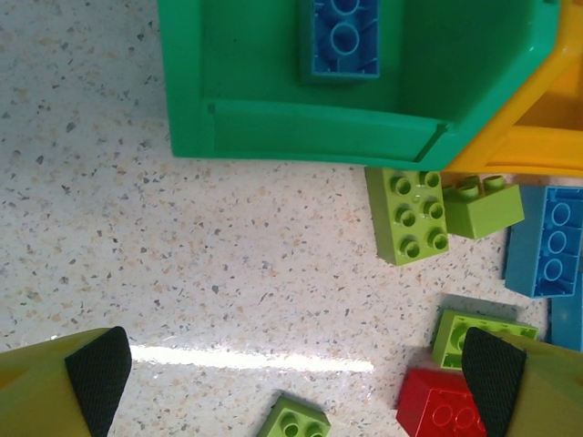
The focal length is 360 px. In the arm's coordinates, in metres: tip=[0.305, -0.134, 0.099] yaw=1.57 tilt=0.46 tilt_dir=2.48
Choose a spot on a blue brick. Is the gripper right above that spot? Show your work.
Blue brick: at (566, 309)
Spot straight below the gripper: (246, 267)
Gap right in the picture ≈ 0.198 m
Gap up in the picture ≈ -0.038 m
Picture right, in the arm's axes = (cos(yaw), sin(yaw)) = (cos(1.57), sin(1.57)) = (0.001, 1.000)
Picture up, in the arm's axes = (-sin(yaw), cos(yaw)) = (-1.000, 0.001)
Move = gap right * picture right + gap up * picture up = 0.198 * (0.001, 1.000) + (-0.038) * (-1.000, 0.001) = (0.038, 0.198) m
Goal = tip + move = (0.305, -0.134) + (0.038, 0.198) = (0.343, 0.064) m
Distance to move = sqrt(0.038^2 + 0.198^2) = 0.202 m
Lined up (within 0.02 m)? 0.202 >= 0.02, so no
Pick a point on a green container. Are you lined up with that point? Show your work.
Green container: at (456, 56)
Spot straight below the gripper: (246, 267)
Gap right in the picture ≈ 0.081 m
Gap up in the picture ≈ 0.093 m
Picture right, in the arm's axes = (cos(yaw), sin(yaw)) = (cos(1.57), sin(1.57)) = (0.001, 1.000)
Picture up, in the arm's axes = (-sin(yaw), cos(yaw)) = (-1.000, 0.001)
Move = gap right * picture right + gap up * picture up = 0.081 * (0.001, 1.000) + 0.093 * (-1.000, 0.001) = (-0.093, 0.081) m
Goal = tip + move = (0.305, -0.134) + (-0.093, 0.081) = (0.212, -0.053) m
Distance to move = sqrt((-0.093)^2 + 0.081^2) = 0.123 m
Lined up (within 0.02 m)? 0.123 >= 0.02, so no
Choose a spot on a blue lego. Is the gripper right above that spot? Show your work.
Blue lego: at (543, 255)
Spot straight below the gripper: (246, 267)
Gap right in the picture ≈ 0.170 m
Gap up in the picture ≈ -0.001 m
Picture right, in the arm's axes = (cos(yaw), sin(yaw)) = (cos(1.57), sin(1.57)) = (0.001, 1.000)
Picture up, in the arm's axes = (-sin(yaw), cos(yaw)) = (-1.000, 0.001)
Move = gap right * picture right + gap up * picture up = 0.170 * (0.001, 1.000) + (-0.001) * (-1.000, 0.001) = (0.001, 0.170) m
Goal = tip + move = (0.305, -0.134) + (0.001, 0.170) = (0.306, 0.036) m
Distance to move = sqrt(0.001^2 + 0.170^2) = 0.170 m
Lined up (within 0.02 m)? 0.170 >= 0.02, so no
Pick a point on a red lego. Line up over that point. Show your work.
Red lego: at (435, 401)
Spot straight below the gripper: (246, 267)
Gap right in the picture ≈ 0.100 m
Gap up in the picture ≈ -0.078 m
Picture right, in the arm's axes = (cos(yaw), sin(yaw)) = (cos(1.57), sin(1.57)) = (0.001, 1.000)
Picture up, in the arm's axes = (-sin(yaw), cos(yaw)) = (-1.000, 0.001)
Move = gap right * picture right + gap up * picture up = 0.100 * (0.001, 1.000) + (-0.078) * (-1.000, 0.001) = (0.078, 0.100) m
Goal = tip + move = (0.305, -0.134) + (0.078, 0.100) = (0.383, -0.034) m
Distance to move = sqrt(0.078^2 + 0.100^2) = 0.127 m
Lined up to begin with (within 0.02 m)? 0.127 >= 0.02, so no
